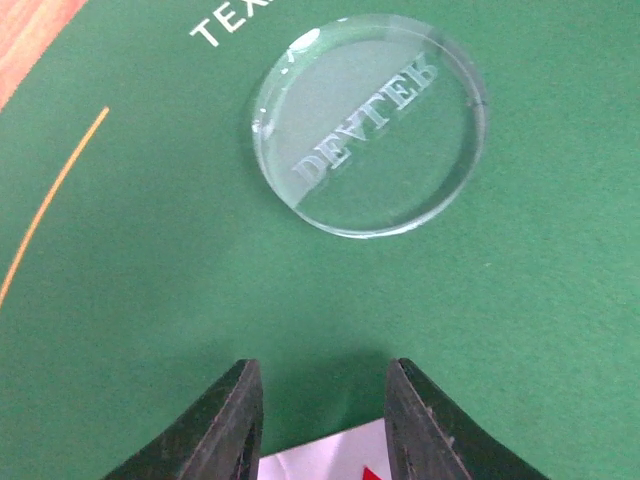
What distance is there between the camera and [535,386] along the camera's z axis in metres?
0.09

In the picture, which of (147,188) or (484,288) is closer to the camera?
(484,288)

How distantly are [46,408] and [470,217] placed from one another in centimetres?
13.1

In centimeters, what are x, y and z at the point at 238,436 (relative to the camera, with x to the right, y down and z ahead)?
(-1.6, 4.1, 8.1)

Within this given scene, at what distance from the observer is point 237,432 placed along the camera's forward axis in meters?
0.08

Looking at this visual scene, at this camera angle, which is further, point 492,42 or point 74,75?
point 74,75

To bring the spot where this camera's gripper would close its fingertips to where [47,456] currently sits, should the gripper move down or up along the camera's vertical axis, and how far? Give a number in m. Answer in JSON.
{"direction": "down", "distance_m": 0.027}

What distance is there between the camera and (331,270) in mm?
104

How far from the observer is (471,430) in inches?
2.42

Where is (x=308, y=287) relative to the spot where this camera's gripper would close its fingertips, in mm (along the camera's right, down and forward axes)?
(-4, -22, 10)

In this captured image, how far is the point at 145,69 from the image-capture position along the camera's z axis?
126mm

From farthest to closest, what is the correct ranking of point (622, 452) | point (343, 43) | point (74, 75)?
point (74, 75) > point (343, 43) > point (622, 452)

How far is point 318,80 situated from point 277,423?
0.09 metres

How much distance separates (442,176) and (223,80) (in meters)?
0.07

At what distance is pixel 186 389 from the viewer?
0.11 metres

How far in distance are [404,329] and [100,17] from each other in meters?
0.14

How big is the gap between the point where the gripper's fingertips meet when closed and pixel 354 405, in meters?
0.01

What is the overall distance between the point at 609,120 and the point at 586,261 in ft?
0.12

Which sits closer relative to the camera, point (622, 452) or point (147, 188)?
point (622, 452)

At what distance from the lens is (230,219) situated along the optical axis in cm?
11.2

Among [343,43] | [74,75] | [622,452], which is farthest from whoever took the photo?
[74,75]

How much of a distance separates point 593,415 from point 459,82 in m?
0.09

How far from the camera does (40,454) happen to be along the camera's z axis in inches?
4.38

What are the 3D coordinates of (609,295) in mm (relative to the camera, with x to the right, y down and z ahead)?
(69, 13, 91)

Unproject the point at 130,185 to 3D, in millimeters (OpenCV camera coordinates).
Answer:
(-58, -17, 120)

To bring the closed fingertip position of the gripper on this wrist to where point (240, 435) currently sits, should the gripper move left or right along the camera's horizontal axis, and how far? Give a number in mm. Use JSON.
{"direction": "left", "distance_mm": 18}

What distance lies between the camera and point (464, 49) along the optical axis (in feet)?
0.34
